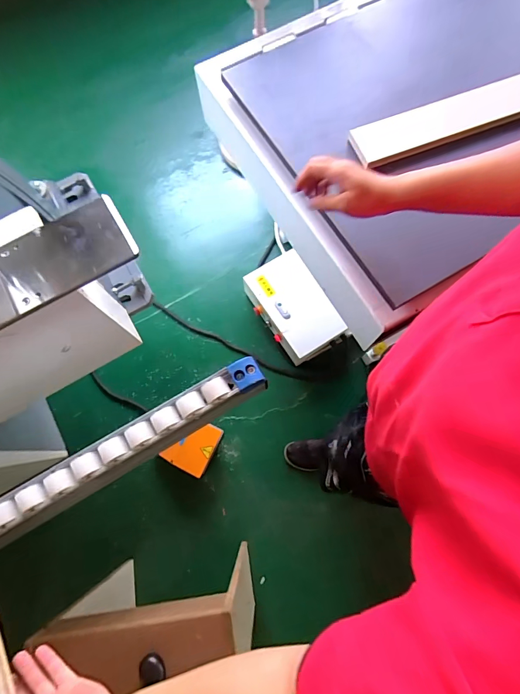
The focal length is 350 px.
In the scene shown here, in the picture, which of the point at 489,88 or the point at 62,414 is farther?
the point at 62,414

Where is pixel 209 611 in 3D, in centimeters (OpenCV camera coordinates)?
(-11.3, 59.2, 79.1)

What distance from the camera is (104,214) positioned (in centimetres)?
57.0

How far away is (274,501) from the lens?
1452 mm

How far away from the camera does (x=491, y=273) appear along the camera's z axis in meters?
0.291

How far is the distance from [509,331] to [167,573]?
149.2 centimetres

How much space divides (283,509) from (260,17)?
217.4 centimetres

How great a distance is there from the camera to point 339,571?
1313 millimetres

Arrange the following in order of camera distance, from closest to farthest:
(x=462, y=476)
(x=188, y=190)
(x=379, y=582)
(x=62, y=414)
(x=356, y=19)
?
(x=462, y=476)
(x=356, y=19)
(x=379, y=582)
(x=62, y=414)
(x=188, y=190)

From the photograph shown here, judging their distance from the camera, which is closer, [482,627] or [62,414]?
[482,627]

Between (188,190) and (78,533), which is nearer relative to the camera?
(78,533)

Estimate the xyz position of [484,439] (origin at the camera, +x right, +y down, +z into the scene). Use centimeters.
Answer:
(12.9, 5.3, 20.3)

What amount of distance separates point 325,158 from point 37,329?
531mm

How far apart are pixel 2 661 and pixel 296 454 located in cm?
109.3

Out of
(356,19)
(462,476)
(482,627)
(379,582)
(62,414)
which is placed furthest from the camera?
(62,414)

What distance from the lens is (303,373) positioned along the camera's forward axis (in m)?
1.557

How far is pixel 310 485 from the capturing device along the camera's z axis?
1.474 metres

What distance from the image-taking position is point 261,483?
1.468m

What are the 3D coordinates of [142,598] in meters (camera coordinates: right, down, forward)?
(-0.430, 0.919, 1.294)

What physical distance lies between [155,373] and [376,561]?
1.152 meters

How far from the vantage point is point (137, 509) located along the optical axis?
4.492 ft

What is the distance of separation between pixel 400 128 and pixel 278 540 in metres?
1.386

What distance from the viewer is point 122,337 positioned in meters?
0.787
